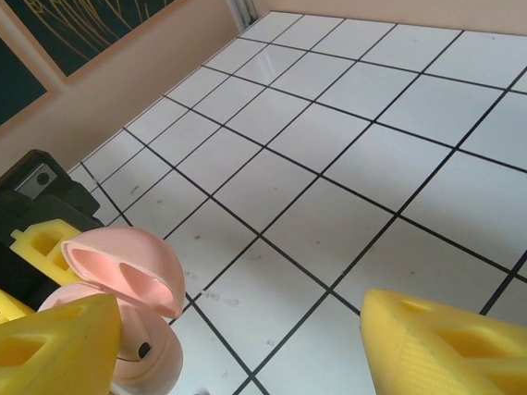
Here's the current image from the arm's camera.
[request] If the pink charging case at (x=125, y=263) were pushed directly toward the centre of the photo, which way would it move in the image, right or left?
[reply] right
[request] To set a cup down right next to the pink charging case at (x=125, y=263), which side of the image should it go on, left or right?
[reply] left
